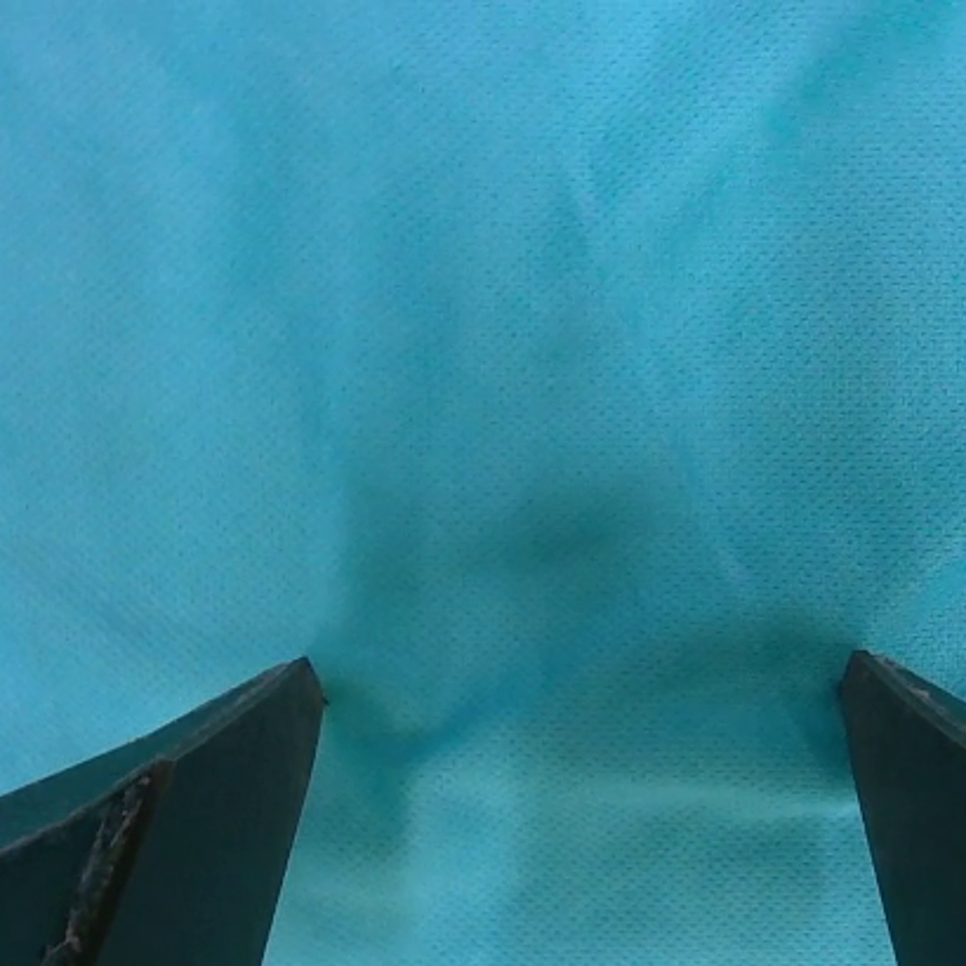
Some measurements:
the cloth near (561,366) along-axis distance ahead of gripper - 4 cm
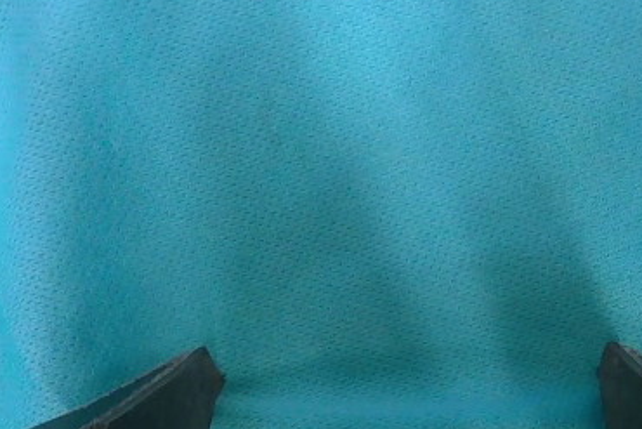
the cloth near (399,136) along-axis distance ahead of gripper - 4 cm
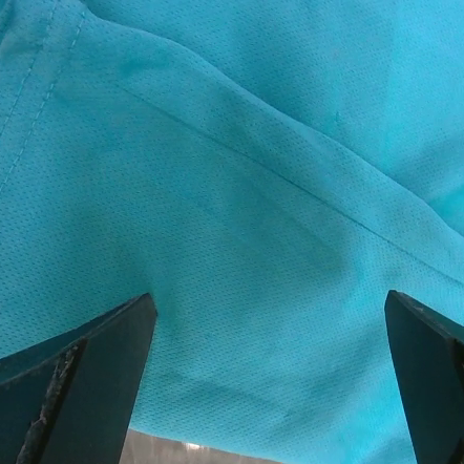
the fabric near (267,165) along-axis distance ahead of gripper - 5 cm
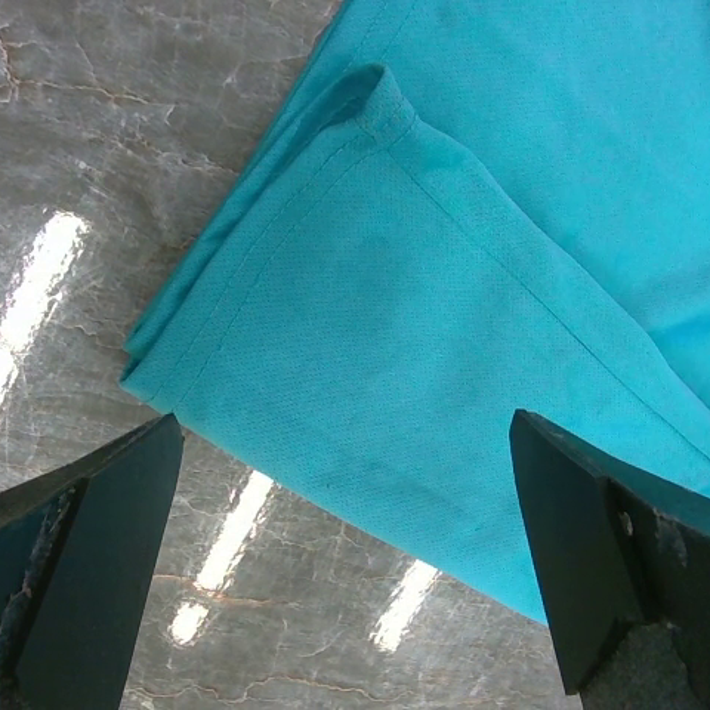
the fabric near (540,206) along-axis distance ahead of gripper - 10 cm
